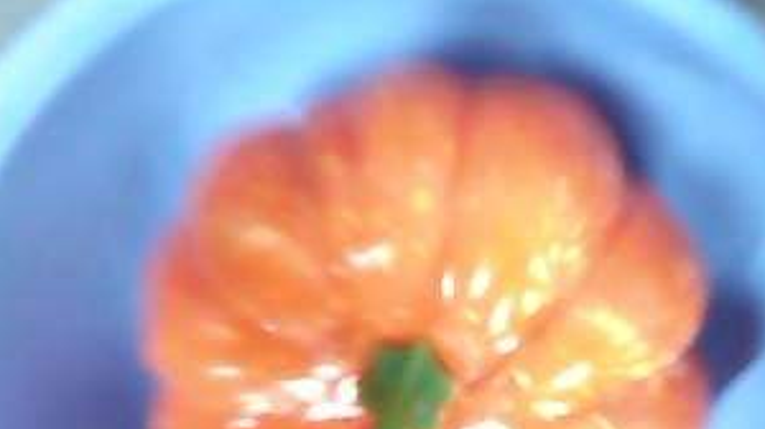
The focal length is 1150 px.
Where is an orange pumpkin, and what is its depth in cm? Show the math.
Location: (427, 310)
Edges: (146, 358), (692, 344)
Size in pixels = √((692 − 146)² + (358 − 344)²) = 546 px
Physical size ≈ 7.3 cm
Depth = focal length × physical size / size in pixels = 1150 × 7.3 / 546 = 15.4 cm
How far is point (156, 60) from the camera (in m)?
0.160
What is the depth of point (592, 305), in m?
0.148
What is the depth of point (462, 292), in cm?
14.8
